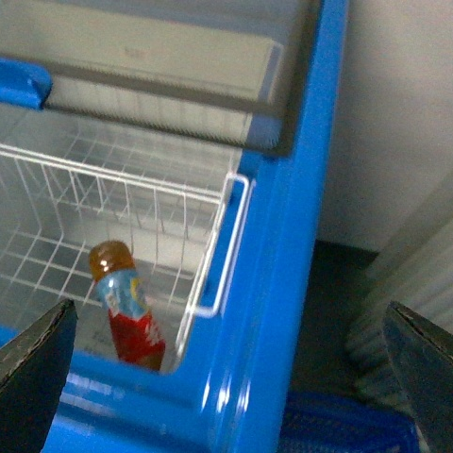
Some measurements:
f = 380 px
The fridge seen at (294, 236) is on the left or the right of the end effector? -> right
The drink seen at (125, 307) is on the left or the right of the end effector? -> left
